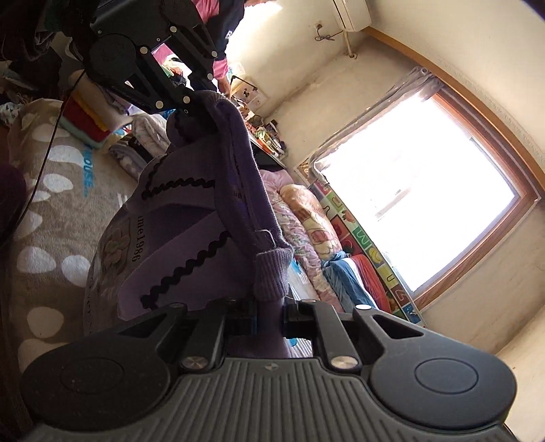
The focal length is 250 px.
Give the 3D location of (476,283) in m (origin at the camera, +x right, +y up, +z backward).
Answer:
(1.461, -0.384, -1.315)

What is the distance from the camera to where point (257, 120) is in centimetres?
213.6

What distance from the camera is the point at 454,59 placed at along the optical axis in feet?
4.11

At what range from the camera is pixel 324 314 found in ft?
0.28

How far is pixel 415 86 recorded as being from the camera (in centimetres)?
160.4

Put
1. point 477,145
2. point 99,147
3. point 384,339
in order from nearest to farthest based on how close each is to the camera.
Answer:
point 384,339 < point 99,147 < point 477,145

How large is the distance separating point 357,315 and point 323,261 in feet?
4.70

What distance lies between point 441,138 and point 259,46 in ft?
5.45

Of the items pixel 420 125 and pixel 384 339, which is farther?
pixel 420 125

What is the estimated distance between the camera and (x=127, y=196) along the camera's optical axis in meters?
0.62

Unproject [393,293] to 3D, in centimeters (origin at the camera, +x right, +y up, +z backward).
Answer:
(86.7, -45.1, -157.9)

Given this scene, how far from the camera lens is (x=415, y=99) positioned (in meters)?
1.64

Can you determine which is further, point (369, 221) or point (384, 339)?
point (369, 221)

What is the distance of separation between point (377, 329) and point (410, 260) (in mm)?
1926

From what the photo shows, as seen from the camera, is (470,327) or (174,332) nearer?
(174,332)

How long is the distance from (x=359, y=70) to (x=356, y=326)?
8.537 feet

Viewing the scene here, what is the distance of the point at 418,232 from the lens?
1683mm

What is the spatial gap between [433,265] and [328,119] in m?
1.51

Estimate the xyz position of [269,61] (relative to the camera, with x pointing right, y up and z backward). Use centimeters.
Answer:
(0.0, 145.4, -184.6)

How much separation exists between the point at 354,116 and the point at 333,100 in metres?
0.28

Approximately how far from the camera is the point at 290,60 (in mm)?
1926

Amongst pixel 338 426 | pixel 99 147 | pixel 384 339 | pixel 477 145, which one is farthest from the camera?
pixel 477 145

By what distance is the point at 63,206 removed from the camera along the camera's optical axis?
41.2 cm
